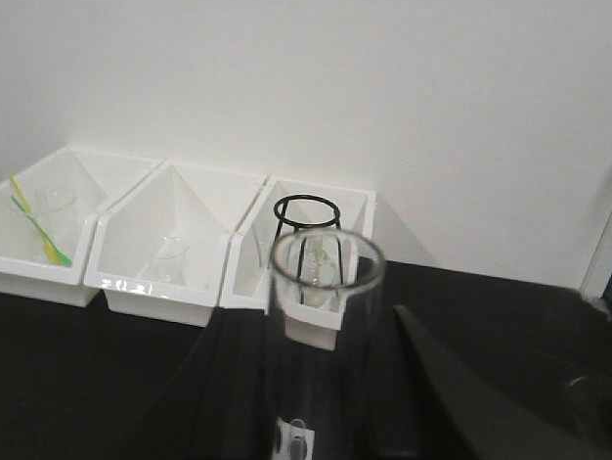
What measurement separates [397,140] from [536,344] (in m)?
0.307

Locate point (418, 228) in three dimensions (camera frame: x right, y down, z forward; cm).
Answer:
(16.4, -0.2, 70.6)

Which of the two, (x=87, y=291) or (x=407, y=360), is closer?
(x=407, y=360)

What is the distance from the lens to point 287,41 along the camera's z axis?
60.9 cm

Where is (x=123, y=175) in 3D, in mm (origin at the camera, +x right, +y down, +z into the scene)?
(-273, -81, 726)

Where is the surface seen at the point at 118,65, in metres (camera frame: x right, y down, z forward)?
(-0.256, -0.226, 0.662)

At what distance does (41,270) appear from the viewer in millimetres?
552

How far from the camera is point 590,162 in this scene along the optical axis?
0.622 meters

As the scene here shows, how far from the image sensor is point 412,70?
60.2 cm

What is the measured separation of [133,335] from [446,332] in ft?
1.228

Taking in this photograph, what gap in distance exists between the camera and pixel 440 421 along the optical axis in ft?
0.246

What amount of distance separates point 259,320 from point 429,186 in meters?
0.598

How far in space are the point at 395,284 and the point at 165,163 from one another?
37.5cm

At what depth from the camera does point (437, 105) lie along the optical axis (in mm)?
618

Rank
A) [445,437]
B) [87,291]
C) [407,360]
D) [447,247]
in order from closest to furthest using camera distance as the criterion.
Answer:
[445,437], [407,360], [87,291], [447,247]

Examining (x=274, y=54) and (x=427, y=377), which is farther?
(x=274, y=54)

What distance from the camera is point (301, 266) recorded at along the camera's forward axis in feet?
0.362

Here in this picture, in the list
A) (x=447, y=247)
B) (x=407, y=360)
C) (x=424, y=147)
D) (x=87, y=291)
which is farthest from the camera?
(x=447, y=247)

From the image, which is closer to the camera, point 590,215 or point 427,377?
point 427,377

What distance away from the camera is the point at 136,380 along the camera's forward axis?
50.5 cm

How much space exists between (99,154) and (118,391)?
380 millimetres

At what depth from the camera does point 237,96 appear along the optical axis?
0.655 meters
